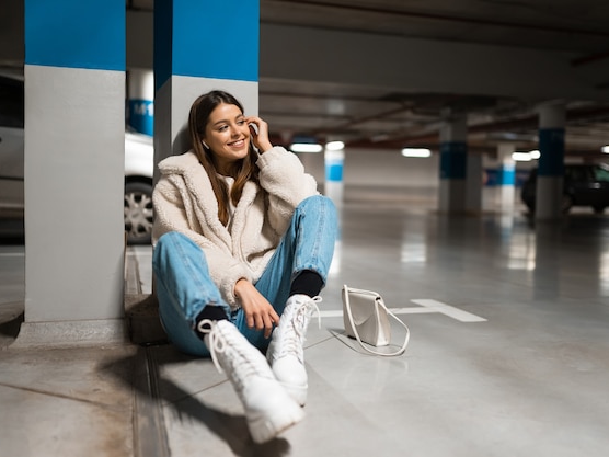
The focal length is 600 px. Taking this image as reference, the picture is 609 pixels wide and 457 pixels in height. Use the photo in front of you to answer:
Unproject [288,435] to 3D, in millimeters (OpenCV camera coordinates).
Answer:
(-41, 541, 1583)

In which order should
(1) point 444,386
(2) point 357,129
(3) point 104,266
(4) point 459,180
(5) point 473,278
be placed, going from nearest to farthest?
1. (1) point 444,386
2. (3) point 104,266
3. (5) point 473,278
4. (4) point 459,180
5. (2) point 357,129

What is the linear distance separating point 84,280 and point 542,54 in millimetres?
10518

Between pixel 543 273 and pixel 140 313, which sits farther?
pixel 543 273

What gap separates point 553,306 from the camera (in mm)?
3465

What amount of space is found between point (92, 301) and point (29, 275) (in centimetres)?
26

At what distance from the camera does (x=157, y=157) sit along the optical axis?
277 cm

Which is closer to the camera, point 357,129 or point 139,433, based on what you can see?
point 139,433

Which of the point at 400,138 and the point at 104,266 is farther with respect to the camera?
the point at 400,138

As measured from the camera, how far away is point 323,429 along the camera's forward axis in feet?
5.34

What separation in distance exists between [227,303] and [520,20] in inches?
334

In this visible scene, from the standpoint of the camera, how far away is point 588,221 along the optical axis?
1313cm

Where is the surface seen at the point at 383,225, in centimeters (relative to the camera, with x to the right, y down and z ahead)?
(146, -6, 1109)

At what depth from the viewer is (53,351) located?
2.37 m

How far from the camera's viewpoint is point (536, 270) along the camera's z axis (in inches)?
199

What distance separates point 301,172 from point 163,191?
51 centimetres

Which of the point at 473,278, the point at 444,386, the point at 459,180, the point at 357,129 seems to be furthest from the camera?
the point at 357,129

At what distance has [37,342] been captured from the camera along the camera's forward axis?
2.44 m

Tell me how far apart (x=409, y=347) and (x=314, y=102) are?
14720 mm

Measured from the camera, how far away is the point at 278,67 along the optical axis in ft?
31.6

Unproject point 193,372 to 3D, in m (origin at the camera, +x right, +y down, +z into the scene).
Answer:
(-0.39, 0.50, 2.11)

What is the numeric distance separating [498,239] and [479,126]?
1344 cm

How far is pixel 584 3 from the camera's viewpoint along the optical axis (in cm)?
794
